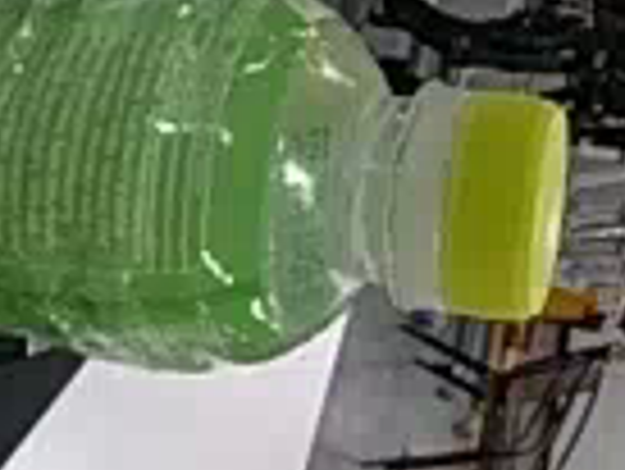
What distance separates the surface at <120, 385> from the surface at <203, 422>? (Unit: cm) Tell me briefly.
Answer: That's roughly 7.6 centimeters.
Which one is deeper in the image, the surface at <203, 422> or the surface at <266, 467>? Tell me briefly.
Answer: The farther one is the surface at <266, 467>.
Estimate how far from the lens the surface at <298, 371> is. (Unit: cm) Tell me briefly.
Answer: Depth: 53.1 centimeters.
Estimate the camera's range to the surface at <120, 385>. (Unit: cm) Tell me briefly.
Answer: Looks like 35.5 centimeters.
